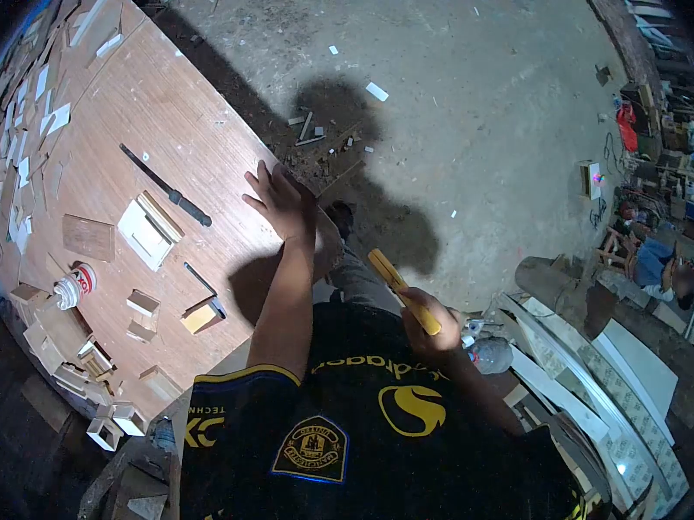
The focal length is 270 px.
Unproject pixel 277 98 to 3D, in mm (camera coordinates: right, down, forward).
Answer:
(-328, -765, 1063)

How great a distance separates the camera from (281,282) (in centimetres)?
41.2

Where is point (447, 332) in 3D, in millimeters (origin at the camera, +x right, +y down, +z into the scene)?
(131, 94, 321)

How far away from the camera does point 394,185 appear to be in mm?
1306

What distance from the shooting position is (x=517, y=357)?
170.6 cm

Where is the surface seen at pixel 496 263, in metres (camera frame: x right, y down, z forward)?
(1.018, 0.020, 1.619)

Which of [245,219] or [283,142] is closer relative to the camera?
[245,219]

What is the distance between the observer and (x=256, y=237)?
52.7 centimetres

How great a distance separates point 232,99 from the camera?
1039 millimetres

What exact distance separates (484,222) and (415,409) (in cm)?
149.4

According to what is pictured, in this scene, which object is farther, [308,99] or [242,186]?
[308,99]

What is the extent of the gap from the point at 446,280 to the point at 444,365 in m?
1.297

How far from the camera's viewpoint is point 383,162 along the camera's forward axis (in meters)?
1.262

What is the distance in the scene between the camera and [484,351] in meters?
1.620

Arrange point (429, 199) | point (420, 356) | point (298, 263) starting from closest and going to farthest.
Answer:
point (420, 356)
point (298, 263)
point (429, 199)

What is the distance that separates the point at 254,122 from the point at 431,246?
1.149 meters

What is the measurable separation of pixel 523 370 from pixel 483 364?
52.7 cm

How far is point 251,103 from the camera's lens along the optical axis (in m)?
1.058

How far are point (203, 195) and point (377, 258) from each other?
37.5 cm

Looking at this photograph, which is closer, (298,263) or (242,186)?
(298,263)

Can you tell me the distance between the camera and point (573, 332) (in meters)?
1.392

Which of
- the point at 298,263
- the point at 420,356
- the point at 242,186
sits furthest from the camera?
the point at 242,186

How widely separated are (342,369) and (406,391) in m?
0.089
